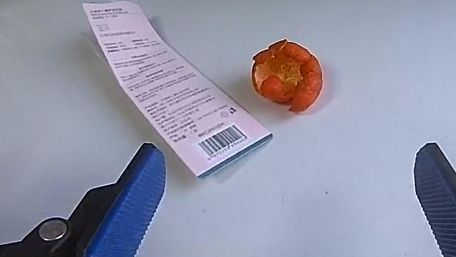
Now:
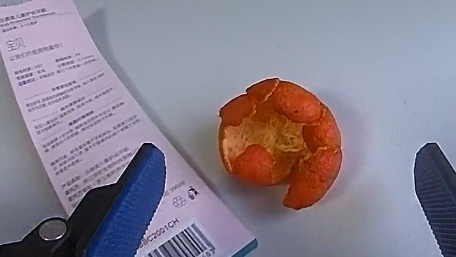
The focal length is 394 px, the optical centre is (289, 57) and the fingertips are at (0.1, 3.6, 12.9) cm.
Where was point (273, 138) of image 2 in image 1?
[284, 71]
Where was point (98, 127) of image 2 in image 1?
[168, 79]
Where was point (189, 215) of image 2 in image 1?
[230, 121]
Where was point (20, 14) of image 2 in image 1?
[104, 9]
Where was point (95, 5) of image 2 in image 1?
[153, 12]
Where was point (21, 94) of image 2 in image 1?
[110, 57]
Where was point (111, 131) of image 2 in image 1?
[177, 80]
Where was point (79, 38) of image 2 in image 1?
[146, 30]
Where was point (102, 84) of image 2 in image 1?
[166, 56]
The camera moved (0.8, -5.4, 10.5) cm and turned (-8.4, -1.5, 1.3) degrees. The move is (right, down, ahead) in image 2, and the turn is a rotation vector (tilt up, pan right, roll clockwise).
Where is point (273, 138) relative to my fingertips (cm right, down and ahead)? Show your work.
Match in image 1: (284, 71)
Lens distortion: small
Without the rotation = (284, 71) rotated by (8.4, 1.5, -1.3) degrees = (294, 13)
Parallax in y = 13 - 138 = -125 px
Pixels from centre = 13 - 57 = -44 px
Depth = (focal length × move down - pixels from centre × move ahead) / parallax = (394 × (-5.4) - (-44) × 10.5) / (-125) = (-2127.6 - (-462)) / (-125) = -1665.6 / (-125) = 13.3 cm
Right of the camera = (x - centre x) × depth / focal length = (273 - 289) × 13.3 / 394 = -0.5 cm
Down from the camera = (y - centre y) × depth / focal length = (138 - 57) × 13.3 / 394 = 2.7 cm
From the fingertips = (right, down, depth) - fingertips = (-0.5, 2.7, 13.3) - (0.1, 3.6, 12.9) = (-0.6, -0.9, 0.4) cm
Would closing now pinch that exact spot? maybe
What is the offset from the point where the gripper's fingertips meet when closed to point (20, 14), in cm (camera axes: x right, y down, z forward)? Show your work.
Match in image 1: (104, 9)
Lens distortion: too large to triangulate
Depth ≈ 18.4 cm
Right of the camera ≈ -15.3 cm
Down from the camera ≈ -2.4 cm
From the fingertips = (right, down, depth) - fingertips = (-15.3, -2.4, 18.4) - (0.1, 3.6, 12.9) = (-15.4, -6.0, 5.5) cm
Would closing now pinch that exact spot? no
